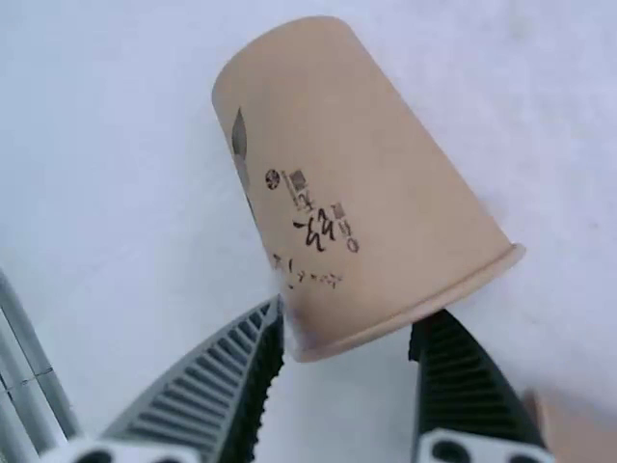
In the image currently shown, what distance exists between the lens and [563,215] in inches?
5.18

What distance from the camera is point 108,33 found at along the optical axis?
0.664ft

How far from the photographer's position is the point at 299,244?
0.122 meters

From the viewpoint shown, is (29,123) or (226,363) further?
(29,123)

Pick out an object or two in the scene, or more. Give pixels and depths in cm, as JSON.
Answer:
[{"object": "brown paper cup", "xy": [357, 193], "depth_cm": 11.5}]

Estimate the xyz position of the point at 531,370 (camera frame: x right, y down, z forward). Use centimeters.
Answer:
(7.9, 4.9, 14.9)

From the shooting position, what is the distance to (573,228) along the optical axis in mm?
131

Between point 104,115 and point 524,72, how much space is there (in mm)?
185

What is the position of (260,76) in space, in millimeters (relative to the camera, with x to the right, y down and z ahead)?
(-12, -46, 135)

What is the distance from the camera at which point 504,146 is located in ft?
0.441

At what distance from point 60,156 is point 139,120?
71 millimetres

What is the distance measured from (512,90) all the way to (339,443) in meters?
0.161

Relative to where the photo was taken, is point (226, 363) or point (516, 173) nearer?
point (226, 363)

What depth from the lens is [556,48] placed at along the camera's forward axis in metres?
0.122

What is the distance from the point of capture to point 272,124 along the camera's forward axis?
0.130m

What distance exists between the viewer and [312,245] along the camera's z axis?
11.9 centimetres

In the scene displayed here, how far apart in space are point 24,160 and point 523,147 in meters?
0.270

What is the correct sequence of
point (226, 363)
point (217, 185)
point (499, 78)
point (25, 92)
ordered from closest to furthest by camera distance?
1. point (226, 363)
2. point (499, 78)
3. point (217, 185)
4. point (25, 92)
